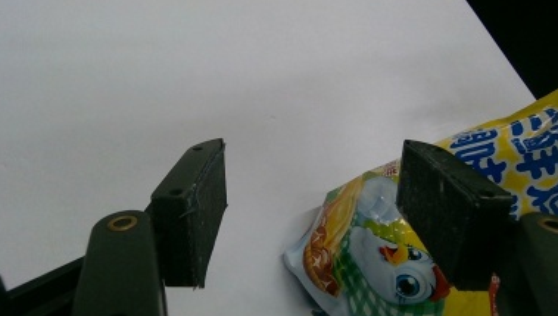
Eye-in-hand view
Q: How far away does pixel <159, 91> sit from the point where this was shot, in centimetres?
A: About 22.1 cm.
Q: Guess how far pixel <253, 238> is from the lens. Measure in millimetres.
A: About 206 mm.
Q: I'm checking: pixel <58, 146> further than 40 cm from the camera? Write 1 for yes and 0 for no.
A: 0
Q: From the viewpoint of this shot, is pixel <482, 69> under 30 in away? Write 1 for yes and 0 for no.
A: 1
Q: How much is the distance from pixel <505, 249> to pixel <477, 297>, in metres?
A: About 0.073 m.
